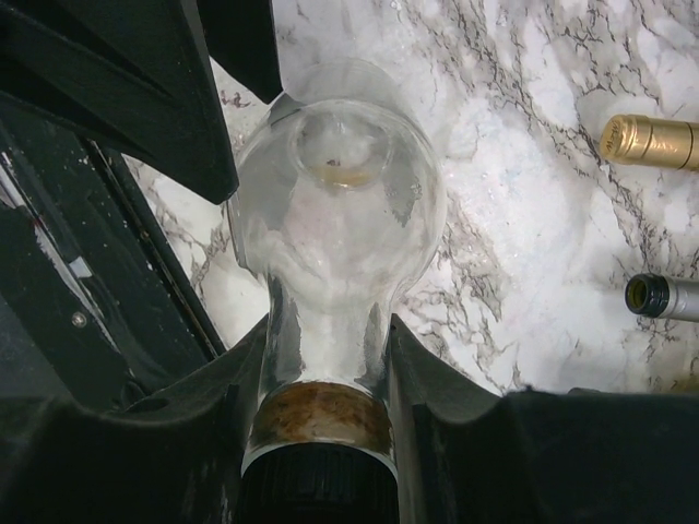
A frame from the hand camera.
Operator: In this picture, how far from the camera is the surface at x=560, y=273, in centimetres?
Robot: 31.5
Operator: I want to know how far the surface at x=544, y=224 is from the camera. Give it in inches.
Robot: 12.1
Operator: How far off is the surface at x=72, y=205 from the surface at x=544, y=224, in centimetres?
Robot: 34.8
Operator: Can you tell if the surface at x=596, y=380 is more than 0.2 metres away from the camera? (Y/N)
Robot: Y
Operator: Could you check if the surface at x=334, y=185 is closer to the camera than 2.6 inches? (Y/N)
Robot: N
